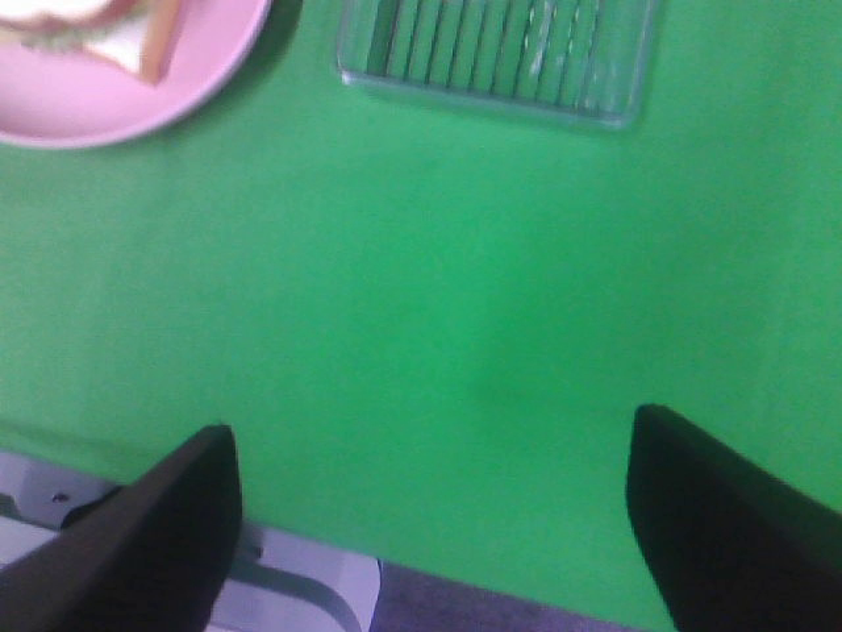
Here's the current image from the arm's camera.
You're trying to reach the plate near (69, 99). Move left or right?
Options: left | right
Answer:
left
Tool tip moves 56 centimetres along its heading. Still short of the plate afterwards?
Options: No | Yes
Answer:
No
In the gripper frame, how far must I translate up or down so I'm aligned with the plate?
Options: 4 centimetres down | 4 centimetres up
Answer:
4 centimetres up
